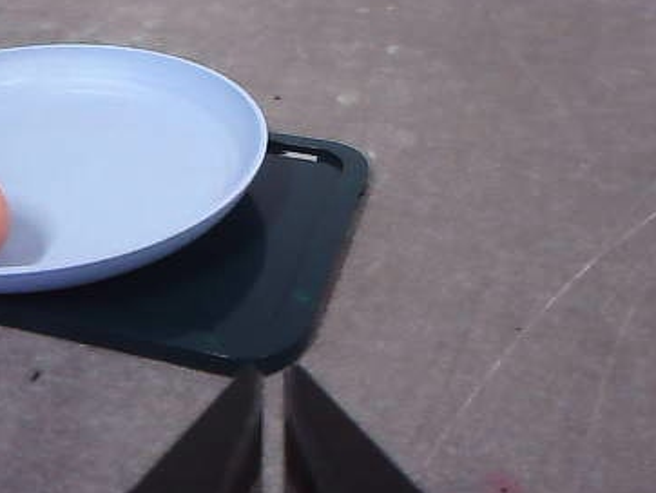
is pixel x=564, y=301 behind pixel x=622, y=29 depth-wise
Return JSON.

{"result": false}

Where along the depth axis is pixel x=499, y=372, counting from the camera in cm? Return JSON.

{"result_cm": 30.4}

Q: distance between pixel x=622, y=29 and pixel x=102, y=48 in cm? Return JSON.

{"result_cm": 37.0}

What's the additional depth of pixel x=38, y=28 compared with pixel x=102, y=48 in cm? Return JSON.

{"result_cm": 10.3}

